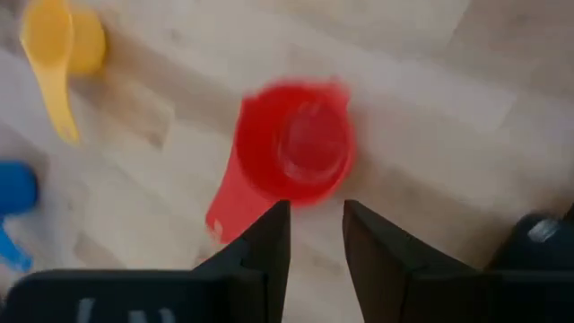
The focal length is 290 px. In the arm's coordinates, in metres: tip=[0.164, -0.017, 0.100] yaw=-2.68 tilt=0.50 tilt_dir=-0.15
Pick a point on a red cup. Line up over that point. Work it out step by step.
Red cup: pixel (291, 158)
Spot straight below the gripper: (368, 178)
Offset right in the picture ≈ -0.058 m
Offset up in the picture ≈ 0.013 m
Picture right, in the arm's axes = (cos(yaw), sin(yaw)) = (cos(-2.68), sin(-2.68)) = (-0.895, -0.445)
Picture up, in the arm's axes = (-sin(yaw), cos(yaw)) = (0.445, -0.895)
Move = offset right × picture right + offset up × picture up = -0.058 × (-0.895, -0.445) + 0.013 × (0.445, -0.895) = (0.058, 0.014) m
Goal = tip + move = (0.164, -0.017) + (0.058, 0.014) = (0.222, -0.003) m
Length of the move = √(0.058² + 0.014²) = 0.060 m
Lined up before moving (within 0.02 m)? 0.060 ≥ 0.02, so no
